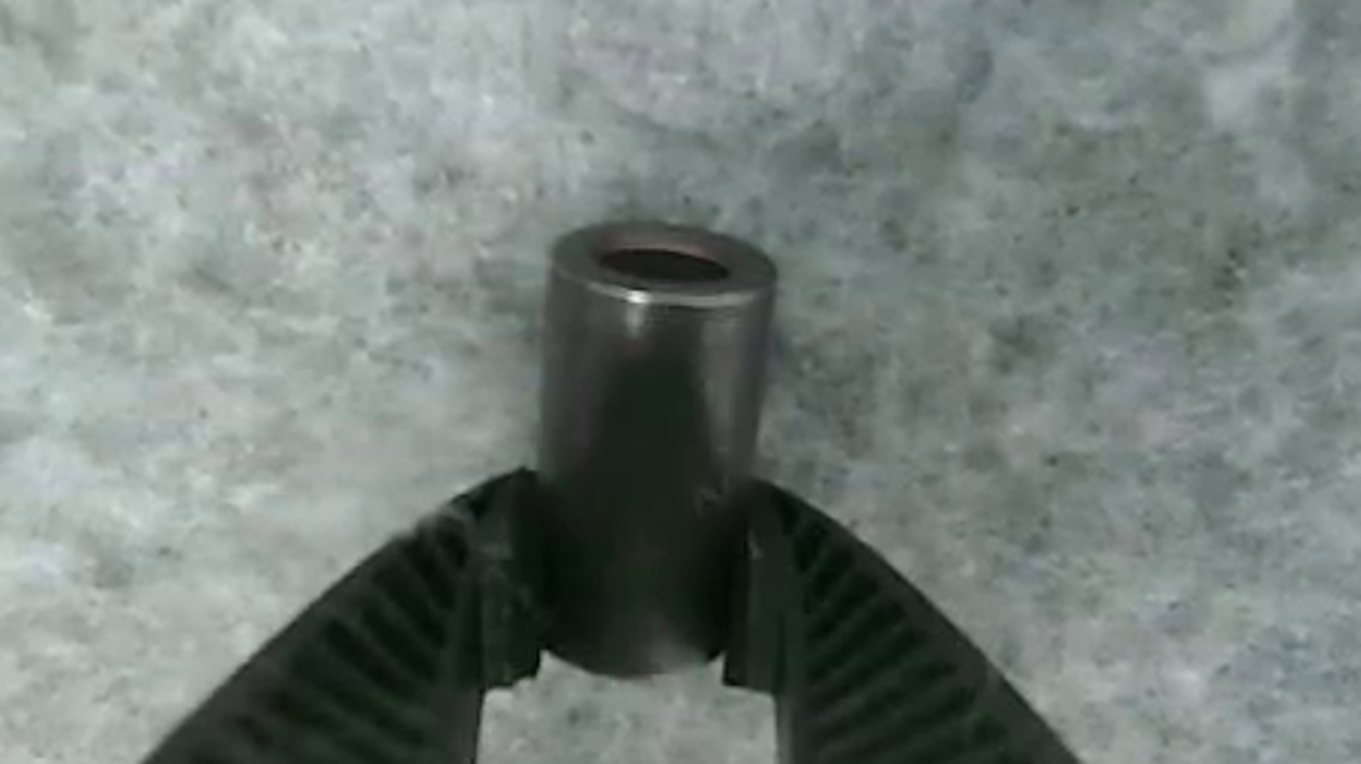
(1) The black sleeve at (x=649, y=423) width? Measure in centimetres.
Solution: 1.8 cm
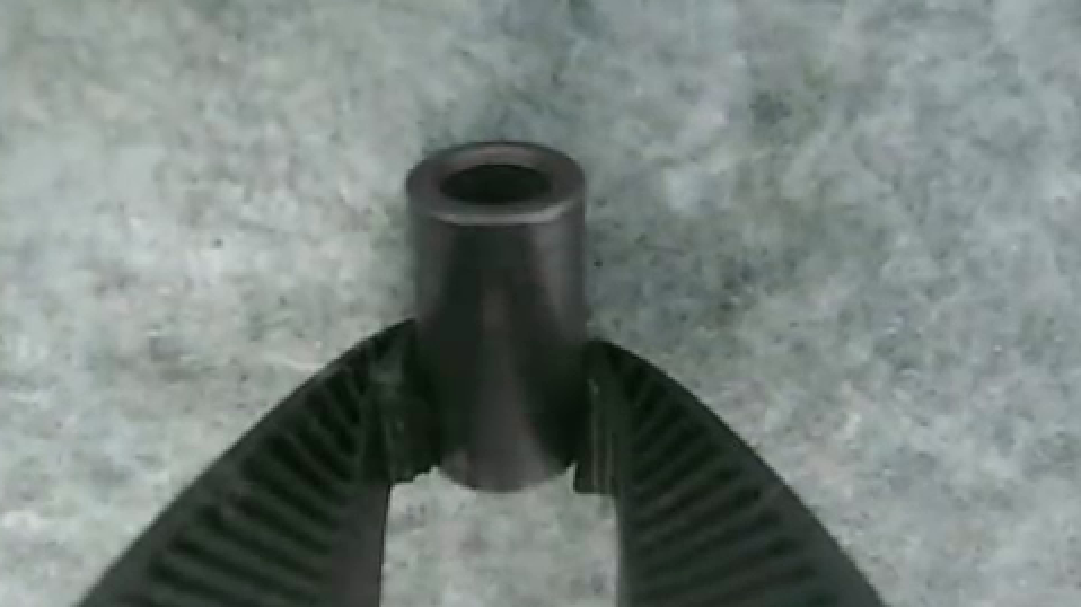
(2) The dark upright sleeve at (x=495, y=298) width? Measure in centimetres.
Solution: 1.9 cm
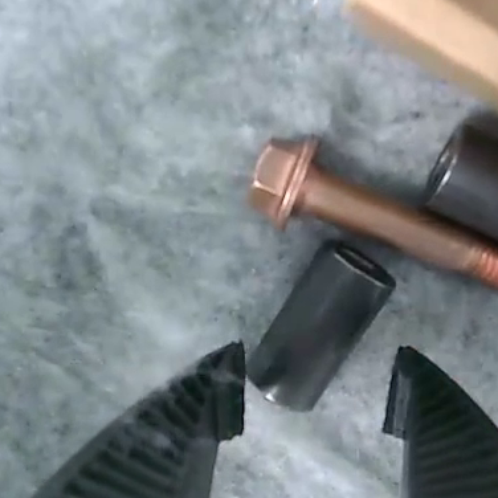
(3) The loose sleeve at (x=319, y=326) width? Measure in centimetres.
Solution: 1.7 cm
